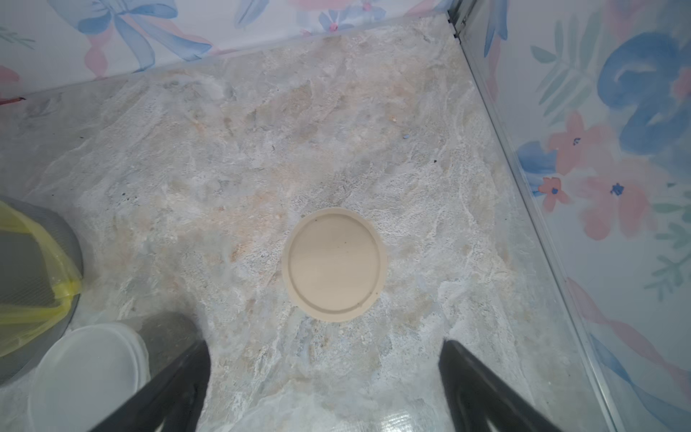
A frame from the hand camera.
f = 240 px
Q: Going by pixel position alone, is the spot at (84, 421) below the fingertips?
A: Yes.
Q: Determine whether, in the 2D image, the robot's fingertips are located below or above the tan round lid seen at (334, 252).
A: In the 2D image, the robot's fingertips are below the tan round lid seen at (334, 252).
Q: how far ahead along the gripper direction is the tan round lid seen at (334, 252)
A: The tan round lid seen at (334, 252): 9.2 cm.
